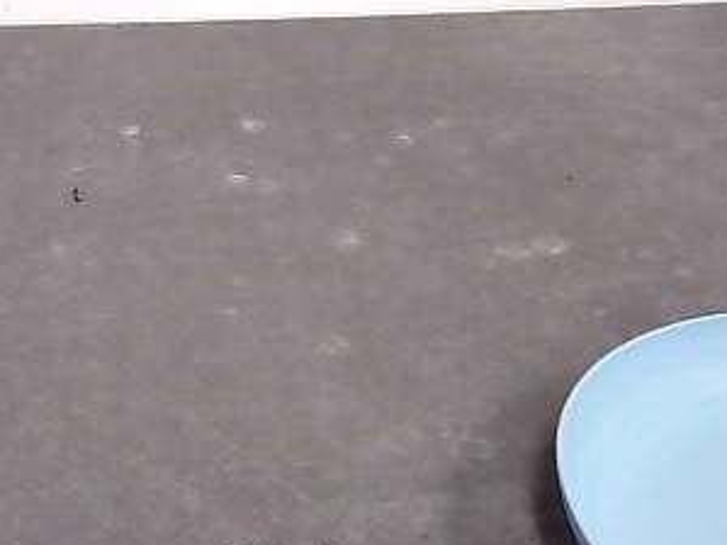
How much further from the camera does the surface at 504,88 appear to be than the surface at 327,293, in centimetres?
21.6 cm.
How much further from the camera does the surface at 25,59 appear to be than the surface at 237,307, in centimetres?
23.7 cm.
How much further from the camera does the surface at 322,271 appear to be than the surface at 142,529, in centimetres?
14.3 cm.
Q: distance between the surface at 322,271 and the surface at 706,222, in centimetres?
17.5 cm.
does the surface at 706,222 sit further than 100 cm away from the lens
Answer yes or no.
No.
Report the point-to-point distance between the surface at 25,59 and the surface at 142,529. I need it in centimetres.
42.4 cm.
